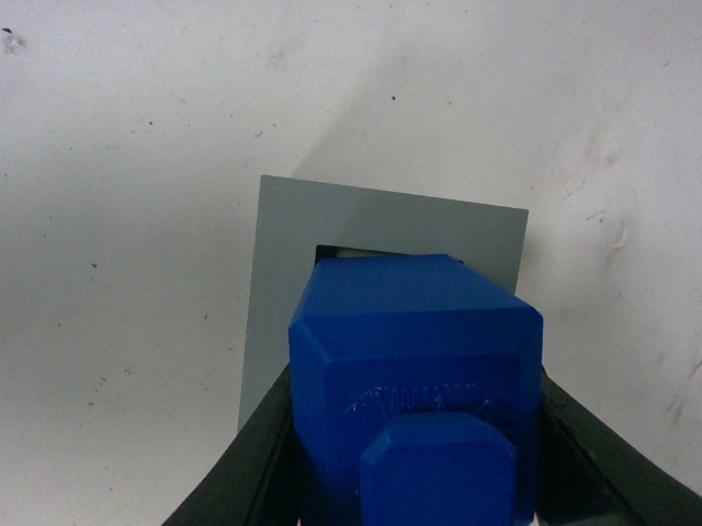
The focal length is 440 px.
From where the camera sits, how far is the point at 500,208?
0.143 m

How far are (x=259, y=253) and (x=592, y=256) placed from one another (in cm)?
18.0

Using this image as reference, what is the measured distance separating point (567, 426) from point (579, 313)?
18.4 cm

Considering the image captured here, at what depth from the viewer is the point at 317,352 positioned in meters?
0.072

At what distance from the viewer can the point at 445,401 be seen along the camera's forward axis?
0.072 meters

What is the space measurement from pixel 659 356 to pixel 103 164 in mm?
305

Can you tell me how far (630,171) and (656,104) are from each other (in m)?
0.035

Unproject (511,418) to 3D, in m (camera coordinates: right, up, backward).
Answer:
(0.027, -0.026, -0.074)

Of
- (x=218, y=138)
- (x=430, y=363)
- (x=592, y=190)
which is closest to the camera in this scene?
(x=430, y=363)

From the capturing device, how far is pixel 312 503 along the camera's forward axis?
75 mm

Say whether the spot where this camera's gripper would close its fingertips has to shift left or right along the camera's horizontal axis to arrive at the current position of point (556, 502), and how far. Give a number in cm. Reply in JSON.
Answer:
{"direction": "right", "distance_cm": 2.8}

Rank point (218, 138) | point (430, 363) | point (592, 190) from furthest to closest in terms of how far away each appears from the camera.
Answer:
1. point (592, 190)
2. point (218, 138)
3. point (430, 363)

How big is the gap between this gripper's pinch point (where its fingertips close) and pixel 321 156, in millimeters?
133

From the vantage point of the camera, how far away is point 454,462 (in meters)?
0.064

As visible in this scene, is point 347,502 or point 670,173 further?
point 670,173

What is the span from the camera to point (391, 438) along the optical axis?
6.4 centimetres

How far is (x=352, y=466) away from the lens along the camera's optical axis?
7.2 centimetres

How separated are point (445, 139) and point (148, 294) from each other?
0.531ft

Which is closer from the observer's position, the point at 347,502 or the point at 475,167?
the point at 347,502

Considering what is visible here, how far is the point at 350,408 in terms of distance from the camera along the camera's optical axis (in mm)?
71

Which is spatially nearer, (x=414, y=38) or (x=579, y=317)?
(x=414, y=38)

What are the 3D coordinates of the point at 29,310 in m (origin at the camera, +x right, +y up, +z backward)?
(-0.153, -0.020, -0.205)

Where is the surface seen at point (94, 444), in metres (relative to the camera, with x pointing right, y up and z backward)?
(-0.128, -0.088, -0.216)

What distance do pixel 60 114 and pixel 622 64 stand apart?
0.269 m

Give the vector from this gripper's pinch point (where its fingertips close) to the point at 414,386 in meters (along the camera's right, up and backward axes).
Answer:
(0.002, 0.003, 0.029)

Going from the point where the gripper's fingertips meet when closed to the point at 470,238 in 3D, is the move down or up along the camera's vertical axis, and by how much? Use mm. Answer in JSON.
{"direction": "up", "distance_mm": 32}

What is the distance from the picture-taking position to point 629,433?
246mm
